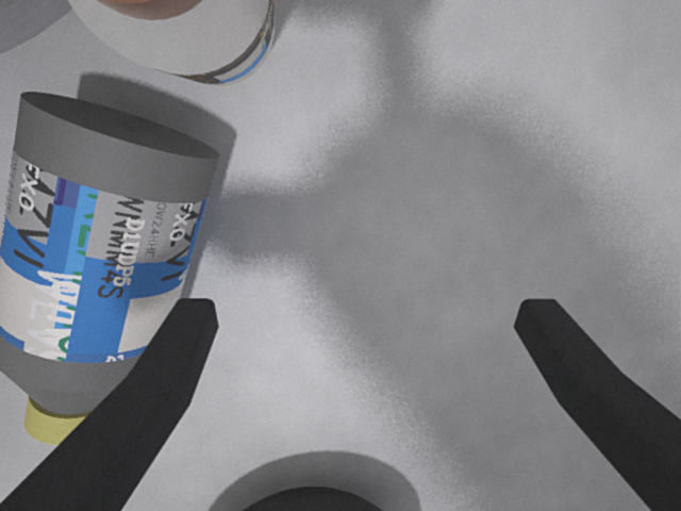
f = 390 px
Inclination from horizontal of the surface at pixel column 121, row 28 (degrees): 63
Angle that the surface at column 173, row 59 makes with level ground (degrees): 63
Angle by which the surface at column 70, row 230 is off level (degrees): 2
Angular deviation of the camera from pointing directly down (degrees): 22
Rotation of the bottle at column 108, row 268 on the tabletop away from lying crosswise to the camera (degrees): 69
